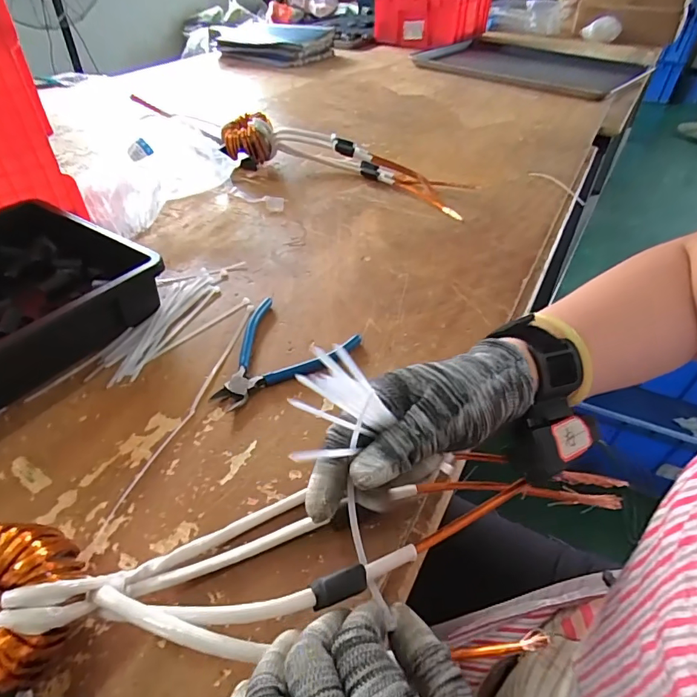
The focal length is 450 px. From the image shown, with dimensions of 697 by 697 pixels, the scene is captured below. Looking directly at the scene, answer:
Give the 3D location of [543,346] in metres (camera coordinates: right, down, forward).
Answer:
(0.124, -0.001, 0.288)

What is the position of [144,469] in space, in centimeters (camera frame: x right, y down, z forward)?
(-15.9, 9.4, 35.2)

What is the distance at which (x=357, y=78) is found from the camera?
1.22m

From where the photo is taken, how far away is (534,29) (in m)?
1.69

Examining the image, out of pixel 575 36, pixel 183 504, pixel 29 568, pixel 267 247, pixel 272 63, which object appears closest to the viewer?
pixel 29 568

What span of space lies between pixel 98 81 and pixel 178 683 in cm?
160.7

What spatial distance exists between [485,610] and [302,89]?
1.18 metres

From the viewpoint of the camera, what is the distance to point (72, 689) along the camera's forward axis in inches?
9.82

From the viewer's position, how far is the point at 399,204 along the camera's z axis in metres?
0.68

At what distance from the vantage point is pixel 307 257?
57.7 centimetres

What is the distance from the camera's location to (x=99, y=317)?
0.43m

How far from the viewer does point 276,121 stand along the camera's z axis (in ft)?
3.15

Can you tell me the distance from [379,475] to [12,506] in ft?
0.92

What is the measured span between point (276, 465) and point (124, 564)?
0.12 m

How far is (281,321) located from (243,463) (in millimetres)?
173

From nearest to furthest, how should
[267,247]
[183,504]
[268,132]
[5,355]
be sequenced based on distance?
[183,504], [5,355], [267,247], [268,132]

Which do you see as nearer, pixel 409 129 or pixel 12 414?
pixel 12 414

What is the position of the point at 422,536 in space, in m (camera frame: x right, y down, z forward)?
(0.054, 0.138, 0.331)

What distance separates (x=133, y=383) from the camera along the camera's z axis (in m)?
0.41

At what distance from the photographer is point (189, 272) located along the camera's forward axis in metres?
0.55

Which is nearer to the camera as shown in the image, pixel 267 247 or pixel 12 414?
pixel 12 414

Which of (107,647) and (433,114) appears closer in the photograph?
(107,647)

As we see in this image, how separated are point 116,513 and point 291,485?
4.95 inches
